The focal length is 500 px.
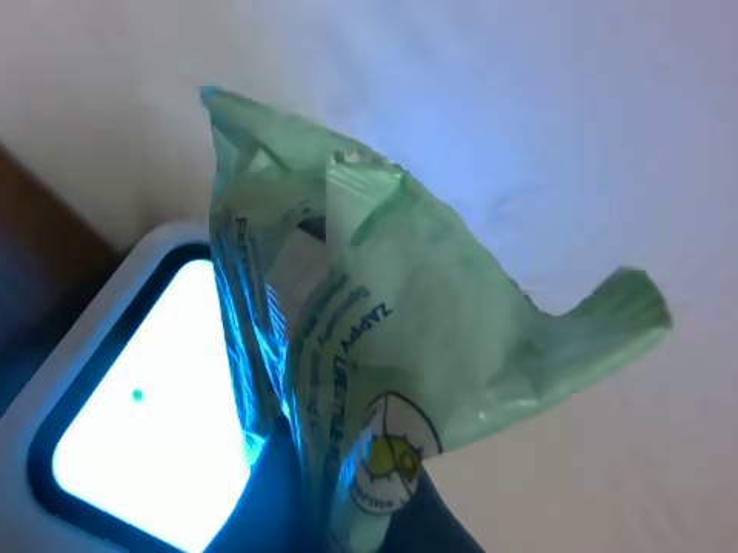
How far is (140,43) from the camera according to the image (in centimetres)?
16.6

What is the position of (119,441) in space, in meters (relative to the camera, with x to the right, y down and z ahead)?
(-0.066, 0.044, 0.125)

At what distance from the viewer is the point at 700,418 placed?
0.26 m

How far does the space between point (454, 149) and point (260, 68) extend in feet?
0.24

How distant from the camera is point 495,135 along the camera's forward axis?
17.8cm

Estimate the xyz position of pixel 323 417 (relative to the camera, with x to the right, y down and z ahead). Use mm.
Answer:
(-7, 21, 74)

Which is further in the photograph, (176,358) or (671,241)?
(671,241)

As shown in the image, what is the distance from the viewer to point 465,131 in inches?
7.00

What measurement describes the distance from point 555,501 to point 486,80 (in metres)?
0.28

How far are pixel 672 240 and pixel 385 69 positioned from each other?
126 millimetres

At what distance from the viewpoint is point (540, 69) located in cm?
16.4

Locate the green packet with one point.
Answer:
(372, 309)

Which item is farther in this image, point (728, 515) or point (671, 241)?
point (728, 515)

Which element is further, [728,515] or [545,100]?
[728,515]

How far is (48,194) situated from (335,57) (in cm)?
14.2

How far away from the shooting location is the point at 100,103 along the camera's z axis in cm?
18.1

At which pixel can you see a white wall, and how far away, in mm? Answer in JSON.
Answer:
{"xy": [634, 92], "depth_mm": 167}

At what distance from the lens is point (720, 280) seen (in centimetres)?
20.9

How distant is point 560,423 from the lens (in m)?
0.28
